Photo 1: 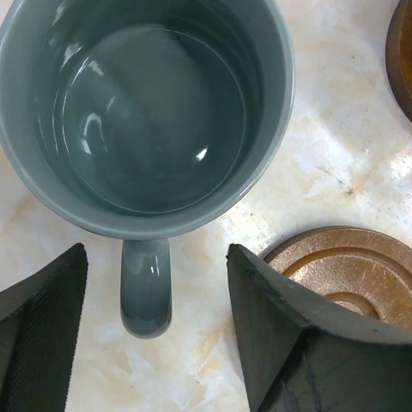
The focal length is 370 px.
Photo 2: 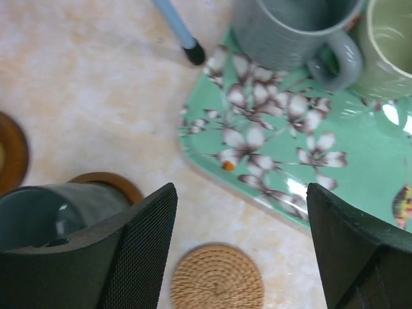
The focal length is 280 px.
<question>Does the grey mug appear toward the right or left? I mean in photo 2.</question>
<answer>Right</answer>
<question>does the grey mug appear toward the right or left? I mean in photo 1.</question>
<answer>Left</answer>
